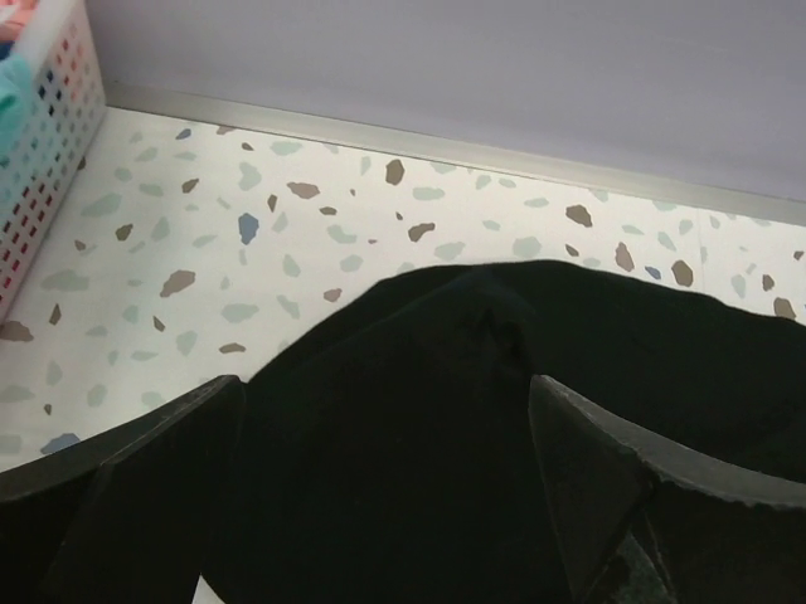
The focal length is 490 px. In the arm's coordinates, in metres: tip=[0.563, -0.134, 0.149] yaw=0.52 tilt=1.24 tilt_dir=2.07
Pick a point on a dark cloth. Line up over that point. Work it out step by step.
Dark cloth: at (387, 485)
Spot straight below the gripper: (374, 439)
Offset right in the image ≈ 0.007 m
Offset up in the image ≈ -0.022 m
Image right, in the arm's axes = (cos(yaw), sin(yaw)) = (cos(0.52), sin(0.52)) = (0.868, 0.497)
Image up, in the arm's axes = (-sin(yaw), cos(yaw)) = (-0.497, 0.868)
Move = offset right · image right + offset up · image up = 0.007 · (0.868, 0.497) + (-0.022) · (-0.497, 0.868) = (0.017, -0.016) m
New position = tip + move = (0.563, -0.134) + (0.017, -0.016) = (0.580, -0.150) m
Length of the move = √(0.017² + (-0.016)²) = 0.023 m
Lined up to begin with (within 0.02 m)? 0.023 ≥ 0.02, so no
